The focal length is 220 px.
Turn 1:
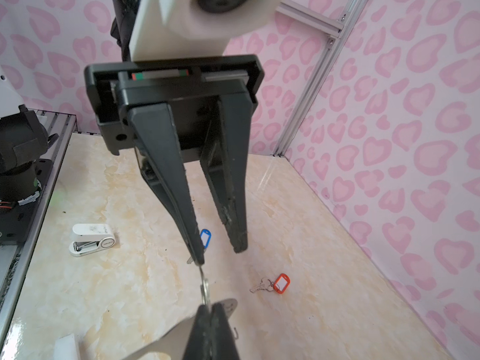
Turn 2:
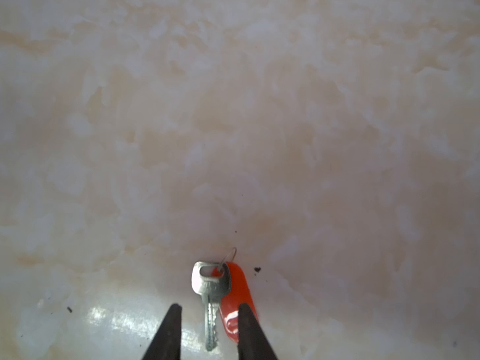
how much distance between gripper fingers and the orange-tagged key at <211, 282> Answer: 47 mm
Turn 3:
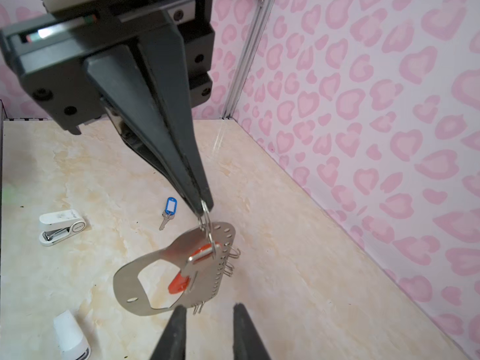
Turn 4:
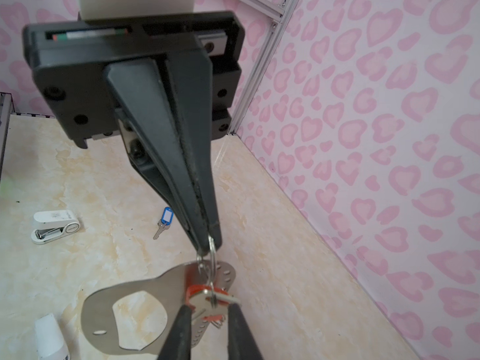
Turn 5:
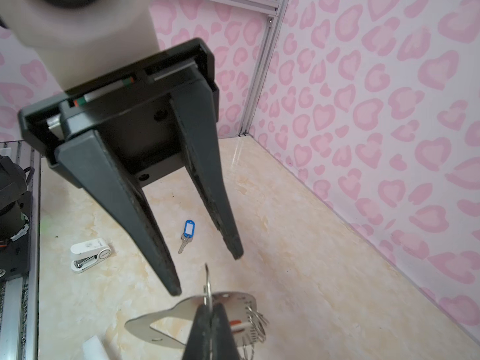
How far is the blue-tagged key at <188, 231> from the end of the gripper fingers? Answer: 401 mm
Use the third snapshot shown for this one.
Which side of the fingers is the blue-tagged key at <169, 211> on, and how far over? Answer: left 80 mm
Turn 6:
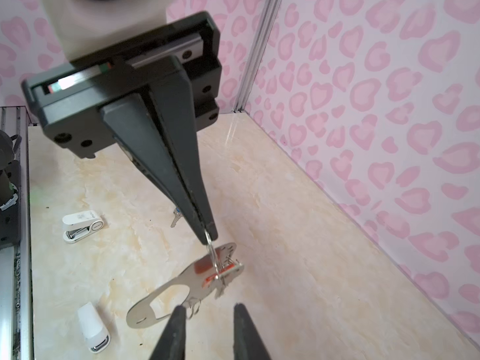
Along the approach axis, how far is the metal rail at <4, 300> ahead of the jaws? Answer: 160 mm
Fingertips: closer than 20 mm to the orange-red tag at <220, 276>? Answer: no
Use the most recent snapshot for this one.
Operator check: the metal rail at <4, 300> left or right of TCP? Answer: left
